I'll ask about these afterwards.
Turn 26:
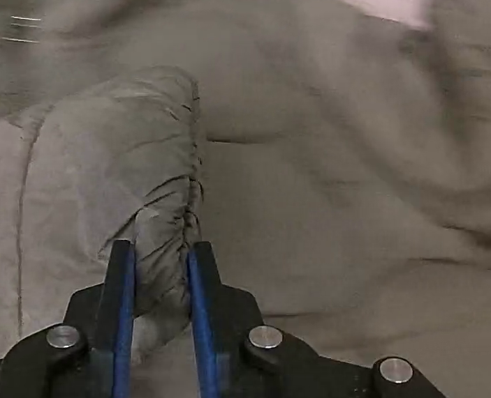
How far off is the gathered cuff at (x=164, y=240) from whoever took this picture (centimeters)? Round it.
12 centimetres

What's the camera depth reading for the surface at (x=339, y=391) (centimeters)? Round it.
7 centimetres

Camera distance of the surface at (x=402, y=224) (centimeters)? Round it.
21 centimetres

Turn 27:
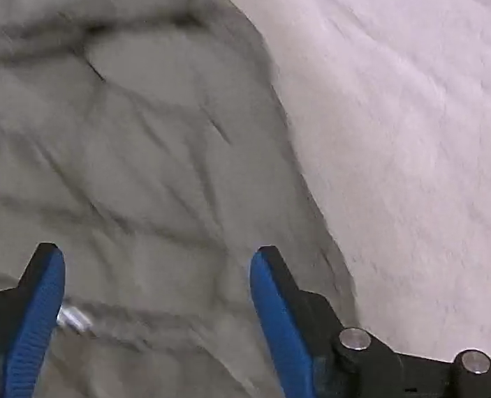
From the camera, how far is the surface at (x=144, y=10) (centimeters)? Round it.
26 centimetres

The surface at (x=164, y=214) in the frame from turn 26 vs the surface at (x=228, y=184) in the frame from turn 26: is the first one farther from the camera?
No

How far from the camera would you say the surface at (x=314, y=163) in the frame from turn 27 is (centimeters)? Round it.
27 centimetres

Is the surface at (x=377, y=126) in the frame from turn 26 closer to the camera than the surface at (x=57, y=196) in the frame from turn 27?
No

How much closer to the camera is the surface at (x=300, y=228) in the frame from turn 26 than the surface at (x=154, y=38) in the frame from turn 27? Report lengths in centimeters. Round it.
5 centimetres

